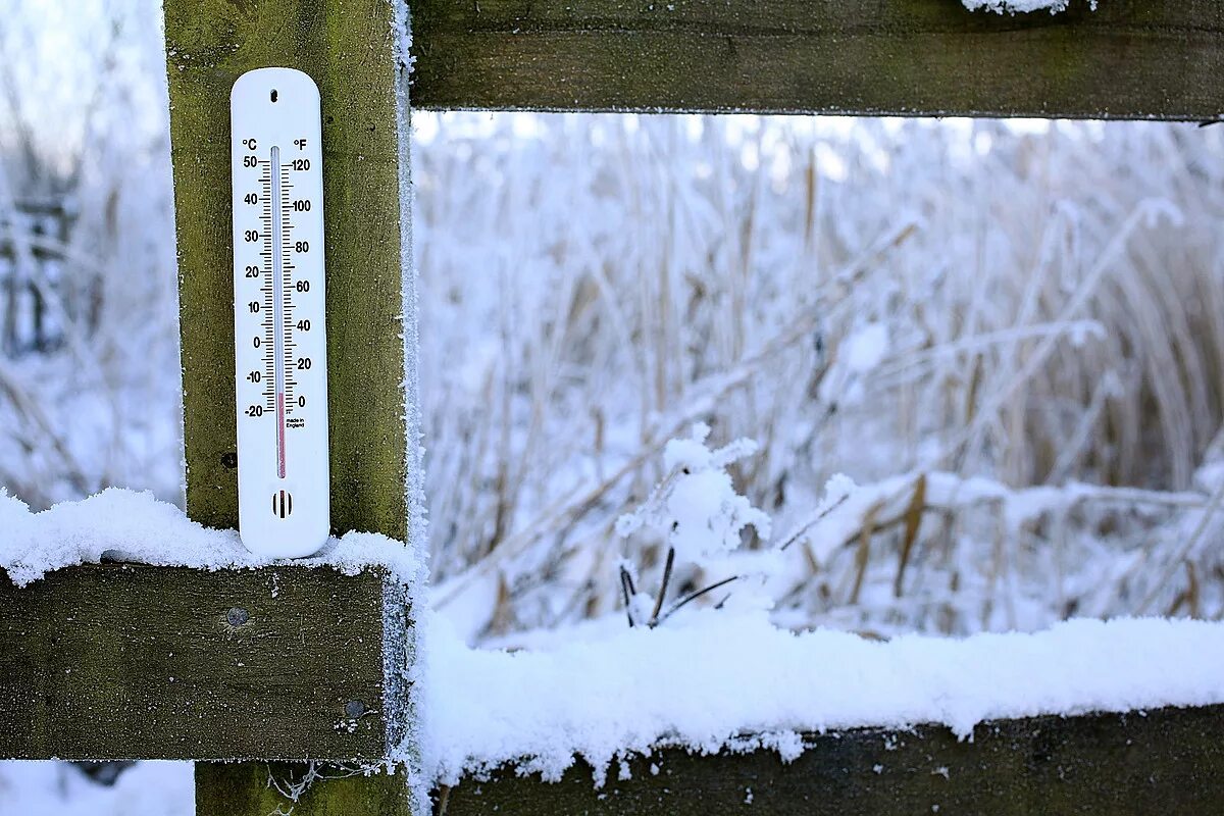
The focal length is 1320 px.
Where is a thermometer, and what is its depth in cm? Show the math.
Position in the image: (277, 314)
Edge pixels: (274, 68), (286, 557)
Apparent size = √((286 - 274)² + (557 - 68)²) = 489 px
Physical size ≈ 20.5 cm
Depth = focal length · physical size / apparent size = 1320 · 20.5 / 489 = 55.3 cm
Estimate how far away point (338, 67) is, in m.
0.564
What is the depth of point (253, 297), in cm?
55.3
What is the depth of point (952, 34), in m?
0.613
